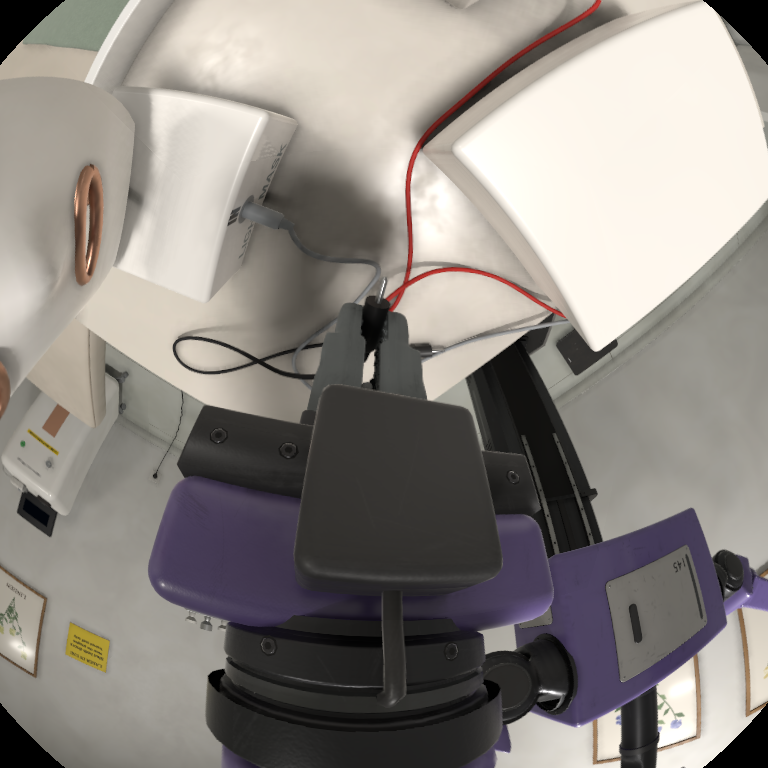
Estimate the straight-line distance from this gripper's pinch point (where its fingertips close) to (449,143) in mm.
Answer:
102

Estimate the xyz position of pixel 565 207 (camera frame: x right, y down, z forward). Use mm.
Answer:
(86, -84, 107)

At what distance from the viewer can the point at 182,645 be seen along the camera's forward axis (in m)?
1.076

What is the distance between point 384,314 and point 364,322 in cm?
1.1

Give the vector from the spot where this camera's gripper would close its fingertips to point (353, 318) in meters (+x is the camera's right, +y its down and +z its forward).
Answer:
(-0.006, -0.001, -0.023)

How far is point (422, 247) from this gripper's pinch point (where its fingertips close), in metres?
0.120

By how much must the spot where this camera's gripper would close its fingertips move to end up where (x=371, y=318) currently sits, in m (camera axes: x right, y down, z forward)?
(0.002, -0.003, -0.015)

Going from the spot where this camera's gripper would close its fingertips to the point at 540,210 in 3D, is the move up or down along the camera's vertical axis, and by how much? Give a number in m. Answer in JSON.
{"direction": "up", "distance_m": 0.052}

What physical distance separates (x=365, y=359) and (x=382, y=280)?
0.153ft

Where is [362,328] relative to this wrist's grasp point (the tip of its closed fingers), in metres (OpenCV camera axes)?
(-0.003, 0.001, -0.010)

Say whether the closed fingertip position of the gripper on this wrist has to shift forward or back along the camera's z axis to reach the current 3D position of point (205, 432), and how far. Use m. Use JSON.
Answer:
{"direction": "back", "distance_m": 0.092}

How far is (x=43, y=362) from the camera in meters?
0.465

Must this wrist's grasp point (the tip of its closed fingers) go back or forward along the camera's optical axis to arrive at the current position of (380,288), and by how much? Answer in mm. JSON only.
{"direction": "back", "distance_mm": 21}

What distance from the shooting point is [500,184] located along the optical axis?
4.10 inches

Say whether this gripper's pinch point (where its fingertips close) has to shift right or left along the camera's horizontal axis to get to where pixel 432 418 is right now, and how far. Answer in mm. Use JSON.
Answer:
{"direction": "right", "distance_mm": 17}

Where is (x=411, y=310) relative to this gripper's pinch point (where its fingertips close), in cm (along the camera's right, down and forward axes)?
(3.3, -4.0, 11.8)

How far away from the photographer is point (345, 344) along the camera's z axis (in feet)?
0.382

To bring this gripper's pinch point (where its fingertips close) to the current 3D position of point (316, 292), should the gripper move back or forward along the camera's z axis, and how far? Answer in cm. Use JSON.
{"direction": "forward", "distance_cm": 10.4}

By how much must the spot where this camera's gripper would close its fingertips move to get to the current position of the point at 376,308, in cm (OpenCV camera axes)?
(0.4, -0.7, -1.9)
